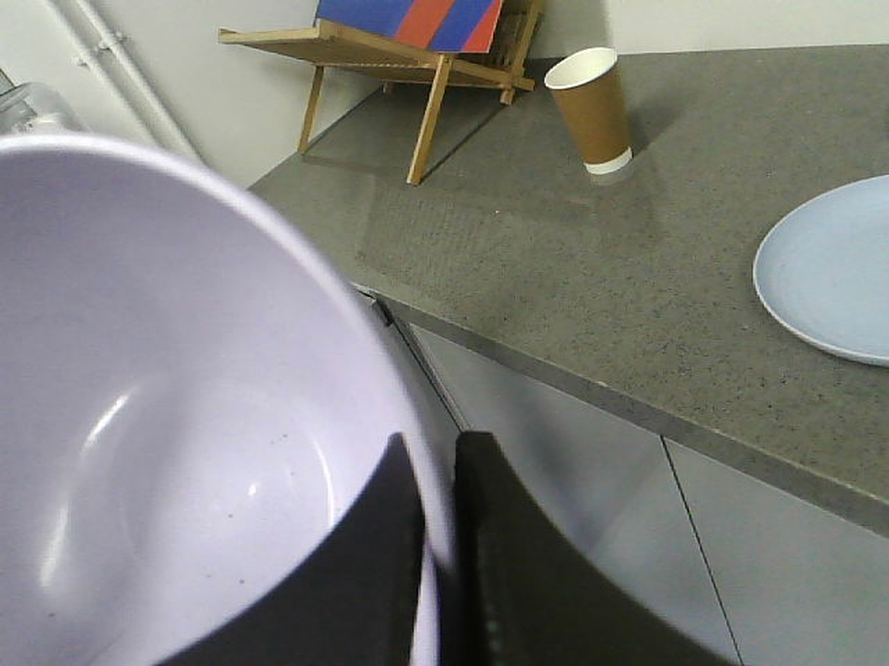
Input: The cup seen at (585, 82): how wide?
A) 11.1cm B) 16.8cm C) 25.4cm D) 7.4cm
Output: D) 7.4cm
Input: For the plate seen at (823, 260) and the cup seen at (585, 82), whose distance to the camera is larger?
A) the plate B) the cup
Output: B) the cup
Input: From end to end, how long is the cup seen at (585, 82)?
A) 55.5cm B) 28.9cm C) 15.1cm D) 106.4cm
Output: C) 15.1cm
